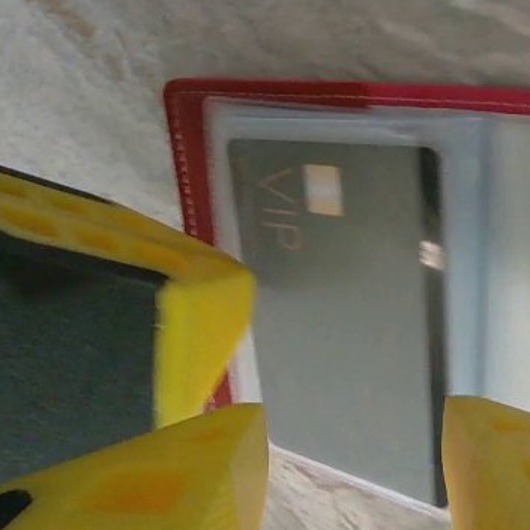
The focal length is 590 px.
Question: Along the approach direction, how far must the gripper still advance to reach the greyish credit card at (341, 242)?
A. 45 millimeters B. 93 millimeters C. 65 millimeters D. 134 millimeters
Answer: A

